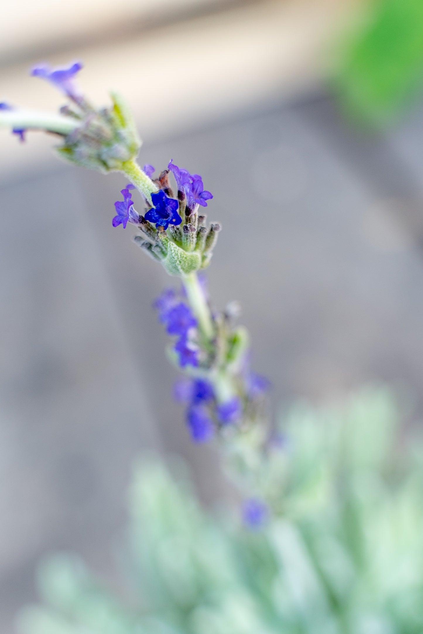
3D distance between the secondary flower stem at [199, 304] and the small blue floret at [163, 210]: 3.3 cm
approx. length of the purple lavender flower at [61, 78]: 1.2 cm
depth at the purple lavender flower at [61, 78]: 18.4 cm
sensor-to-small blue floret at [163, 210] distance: 17.8 cm
